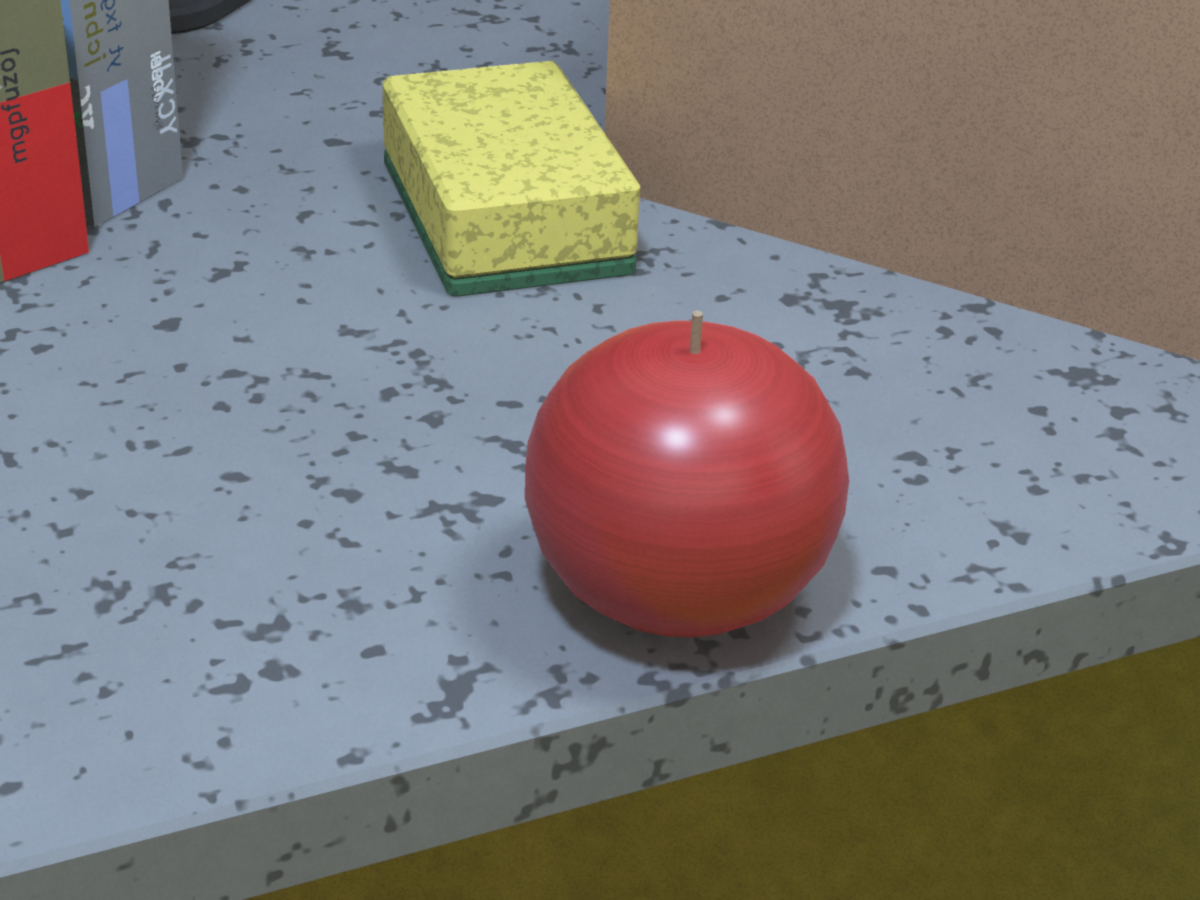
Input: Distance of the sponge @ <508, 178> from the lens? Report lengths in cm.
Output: 65.4
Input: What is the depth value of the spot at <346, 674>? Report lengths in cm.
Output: 51.2
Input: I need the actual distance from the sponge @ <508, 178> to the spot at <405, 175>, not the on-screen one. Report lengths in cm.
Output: 5.3
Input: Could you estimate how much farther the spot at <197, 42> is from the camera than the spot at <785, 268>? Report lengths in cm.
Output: 12.4
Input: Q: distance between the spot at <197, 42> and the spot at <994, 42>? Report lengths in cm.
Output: 31.9
